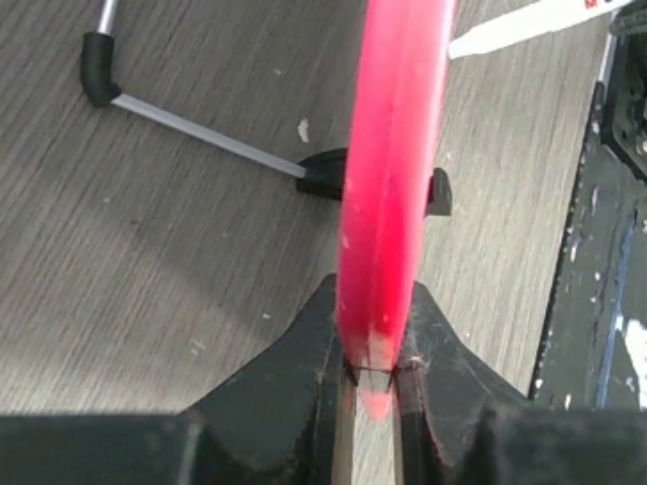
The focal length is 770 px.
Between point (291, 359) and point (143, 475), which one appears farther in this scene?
point (291, 359)

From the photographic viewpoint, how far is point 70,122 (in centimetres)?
26.8

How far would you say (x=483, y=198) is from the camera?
0.413m

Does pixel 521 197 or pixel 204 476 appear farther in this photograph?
pixel 521 197

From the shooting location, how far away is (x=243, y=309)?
1.000ft

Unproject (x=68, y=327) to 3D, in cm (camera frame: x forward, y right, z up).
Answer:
(26.0, -8.3, -2.7)

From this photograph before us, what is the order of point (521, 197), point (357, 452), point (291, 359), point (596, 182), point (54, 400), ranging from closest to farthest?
point (291, 359)
point (54, 400)
point (357, 452)
point (521, 197)
point (596, 182)

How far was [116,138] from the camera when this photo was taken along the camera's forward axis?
0.914 ft

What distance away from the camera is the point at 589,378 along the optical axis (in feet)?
1.484

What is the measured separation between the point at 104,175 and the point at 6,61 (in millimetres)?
48

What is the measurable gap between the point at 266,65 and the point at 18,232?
0.126 metres

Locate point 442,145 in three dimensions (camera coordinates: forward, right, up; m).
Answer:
(0.397, 0.063, 0.051)

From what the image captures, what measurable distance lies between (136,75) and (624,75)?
0.373 meters

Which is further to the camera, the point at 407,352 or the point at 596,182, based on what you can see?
the point at 596,182

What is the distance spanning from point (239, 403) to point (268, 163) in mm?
238

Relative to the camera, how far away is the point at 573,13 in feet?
0.669

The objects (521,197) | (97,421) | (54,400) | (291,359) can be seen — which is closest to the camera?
(97,421)

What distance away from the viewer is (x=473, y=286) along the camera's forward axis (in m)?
0.397

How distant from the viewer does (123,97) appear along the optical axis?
0.916 feet

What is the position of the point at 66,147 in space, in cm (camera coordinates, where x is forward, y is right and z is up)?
(26.7, -8.6, 3.3)

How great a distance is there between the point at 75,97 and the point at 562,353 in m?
0.304

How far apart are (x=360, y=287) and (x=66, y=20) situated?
0.219 meters

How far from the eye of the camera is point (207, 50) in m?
0.308
